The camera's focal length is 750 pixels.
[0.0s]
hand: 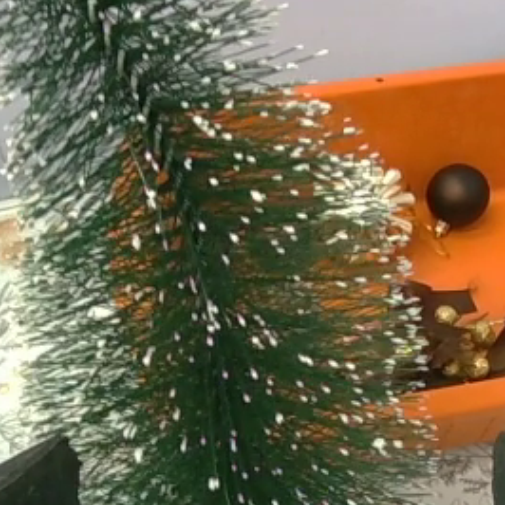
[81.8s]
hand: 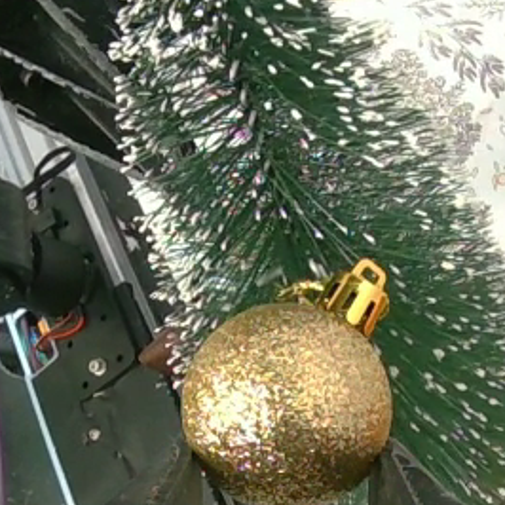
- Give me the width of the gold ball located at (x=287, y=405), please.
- 1.4 in
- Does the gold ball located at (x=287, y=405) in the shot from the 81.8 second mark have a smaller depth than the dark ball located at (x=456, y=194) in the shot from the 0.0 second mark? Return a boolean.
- True
